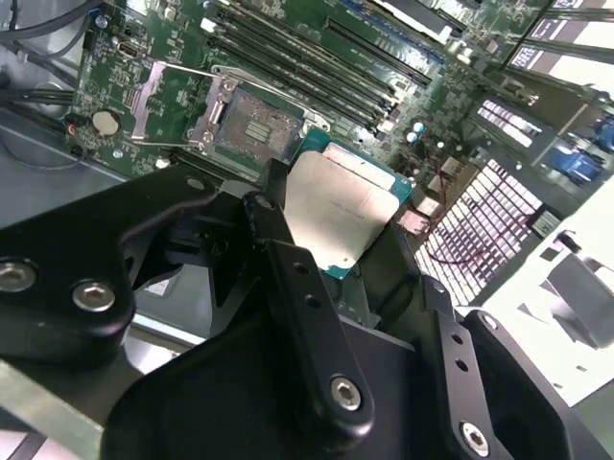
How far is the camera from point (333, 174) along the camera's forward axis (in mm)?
138

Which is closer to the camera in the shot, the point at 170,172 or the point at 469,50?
the point at 170,172

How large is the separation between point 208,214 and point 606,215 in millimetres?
188

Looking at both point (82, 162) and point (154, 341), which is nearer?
point (154, 341)

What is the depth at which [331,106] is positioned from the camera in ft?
1.00

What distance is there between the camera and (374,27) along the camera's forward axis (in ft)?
0.90

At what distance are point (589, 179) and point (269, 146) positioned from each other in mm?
221

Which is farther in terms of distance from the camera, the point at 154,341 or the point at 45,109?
the point at 45,109

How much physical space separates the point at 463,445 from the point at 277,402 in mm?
33

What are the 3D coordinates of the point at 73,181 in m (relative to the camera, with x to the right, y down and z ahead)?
(-0.185, -0.036, 0.301)

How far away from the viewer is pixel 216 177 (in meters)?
0.34

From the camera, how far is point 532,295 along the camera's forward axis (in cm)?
41.5

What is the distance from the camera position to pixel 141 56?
28.7cm

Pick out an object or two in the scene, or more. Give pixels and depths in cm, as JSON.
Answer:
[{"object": "cpu socket", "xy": [254, 125], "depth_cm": 31.0}]

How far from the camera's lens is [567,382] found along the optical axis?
1.639 ft

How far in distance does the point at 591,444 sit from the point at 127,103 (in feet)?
1.11

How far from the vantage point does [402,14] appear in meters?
0.21

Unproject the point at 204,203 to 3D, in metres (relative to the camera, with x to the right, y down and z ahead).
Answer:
(-0.027, -0.006, 0.103)
